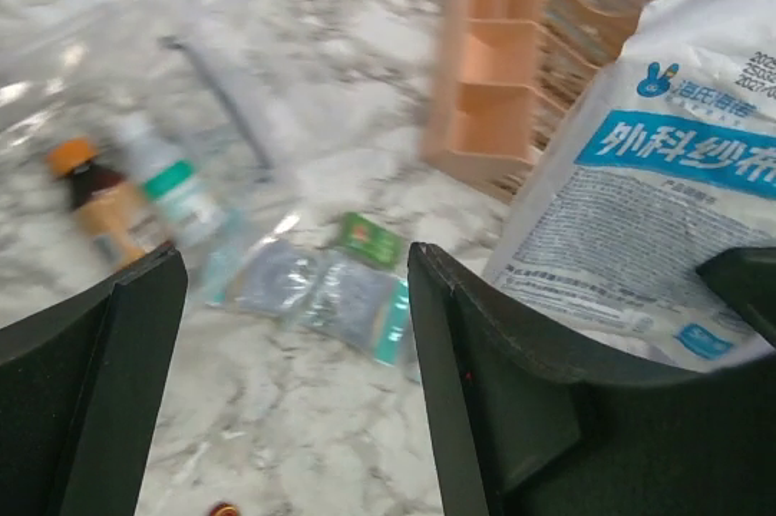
**Find the true width of the white bottle at (159,166). [cm] No need to be exact. Digits only.**
4

**From the image, estimate how long the white bottle at (159,166) really is. [cm] No need to be exact. Digits only.**
10

**Not the pixel distance, the real one: how far is the brown bottle at (111,209) from the white bottle at (159,166) in cm? No need to be exact. Digits only.**
5

